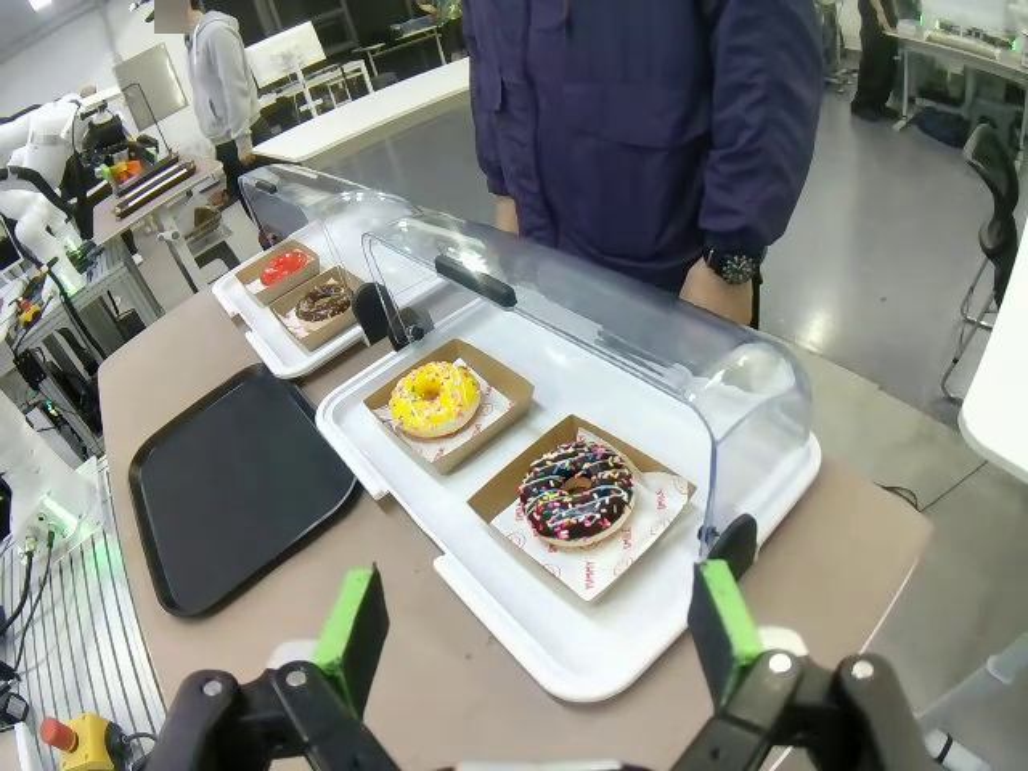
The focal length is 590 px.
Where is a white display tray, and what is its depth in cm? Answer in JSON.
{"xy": [587, 651], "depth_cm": 39.0}
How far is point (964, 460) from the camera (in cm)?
111.6
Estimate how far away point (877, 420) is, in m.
1.307
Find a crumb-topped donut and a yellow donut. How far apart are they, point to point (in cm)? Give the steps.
Crumb-topped donut: at (575, 490), depth: about 45.8 cm
Yellow donut: at (434, 402), depth: about 56.6 cm
Gap in the image plane: about 14.3 cm
Depth gap = 56.6 - 45.8 = 10.8 cm
Straight-line distance = sqrt(gap in the image plane^2 + depth gap^2) = sqrt(14.3^2 + 10.8^2) = 17.9 cm
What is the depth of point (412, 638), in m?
0.451
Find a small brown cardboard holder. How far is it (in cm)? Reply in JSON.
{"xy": [473, 437], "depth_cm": 53.8}
